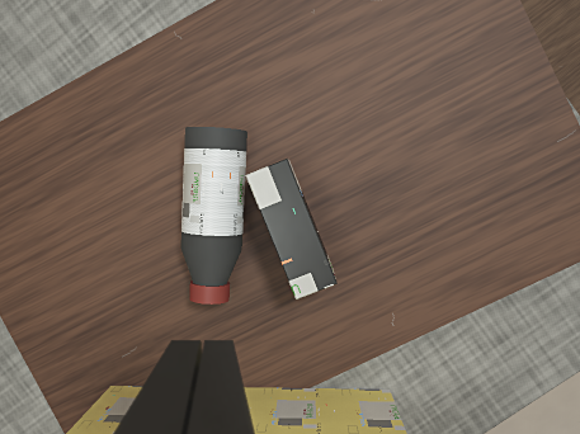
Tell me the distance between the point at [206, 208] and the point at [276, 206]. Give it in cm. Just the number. 5.2
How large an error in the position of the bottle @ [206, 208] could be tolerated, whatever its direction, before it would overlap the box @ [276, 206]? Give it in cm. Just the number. 0.4
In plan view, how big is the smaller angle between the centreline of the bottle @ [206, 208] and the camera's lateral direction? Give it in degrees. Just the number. 87
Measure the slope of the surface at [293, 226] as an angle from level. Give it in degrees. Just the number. 0
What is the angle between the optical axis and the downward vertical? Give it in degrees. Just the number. 5
